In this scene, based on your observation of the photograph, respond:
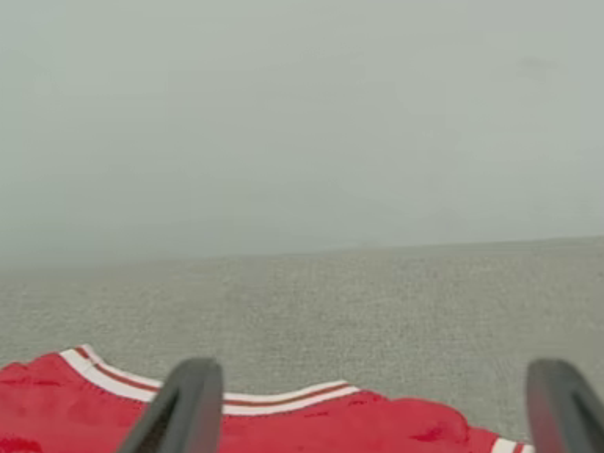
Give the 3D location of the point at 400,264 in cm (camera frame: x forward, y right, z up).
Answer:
(48.5, 6.2, -2.4)

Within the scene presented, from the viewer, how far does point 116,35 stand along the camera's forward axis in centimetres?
63.5

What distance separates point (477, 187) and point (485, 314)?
0.897ft

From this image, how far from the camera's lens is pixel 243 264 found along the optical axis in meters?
0.511

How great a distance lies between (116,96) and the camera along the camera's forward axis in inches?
25.80

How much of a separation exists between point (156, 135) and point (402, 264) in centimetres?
27.7

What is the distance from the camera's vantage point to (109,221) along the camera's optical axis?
702mm

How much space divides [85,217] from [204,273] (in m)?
0.243

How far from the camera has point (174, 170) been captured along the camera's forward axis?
67.7 centimetres

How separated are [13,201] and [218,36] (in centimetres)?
23.7

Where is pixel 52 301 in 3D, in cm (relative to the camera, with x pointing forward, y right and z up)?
(47.6, -15.1, -4.6)

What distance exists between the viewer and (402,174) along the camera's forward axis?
0.667 metres

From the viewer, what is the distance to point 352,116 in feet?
2.127

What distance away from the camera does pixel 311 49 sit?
628mm

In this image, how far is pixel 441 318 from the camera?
41.1cm

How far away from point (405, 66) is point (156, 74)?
19.9 cm

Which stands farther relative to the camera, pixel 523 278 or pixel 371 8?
pixel 371 8

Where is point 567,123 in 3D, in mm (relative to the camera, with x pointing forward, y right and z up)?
(637, 219, 86)

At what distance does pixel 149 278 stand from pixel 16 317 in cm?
8.2
